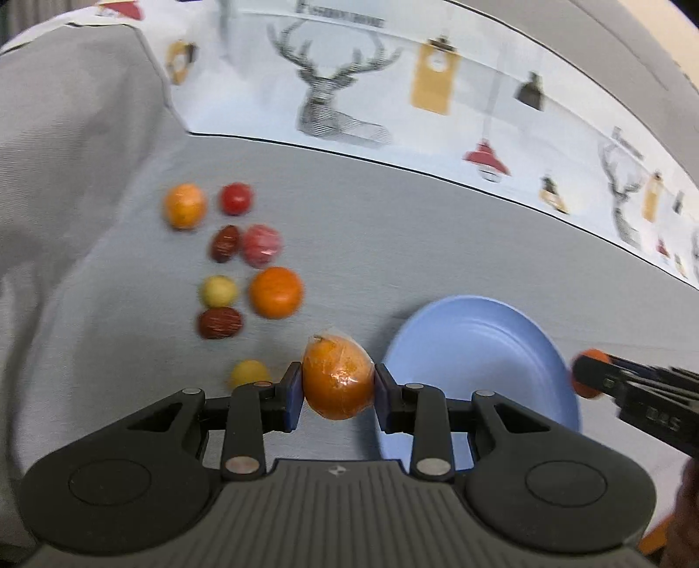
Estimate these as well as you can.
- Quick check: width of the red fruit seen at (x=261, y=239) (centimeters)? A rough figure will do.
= 3
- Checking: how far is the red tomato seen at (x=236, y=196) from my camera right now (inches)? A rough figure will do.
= 10
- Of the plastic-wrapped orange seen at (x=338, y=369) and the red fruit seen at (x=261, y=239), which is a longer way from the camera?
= red fruit
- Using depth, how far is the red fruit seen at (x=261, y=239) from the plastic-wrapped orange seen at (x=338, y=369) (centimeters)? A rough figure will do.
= 15
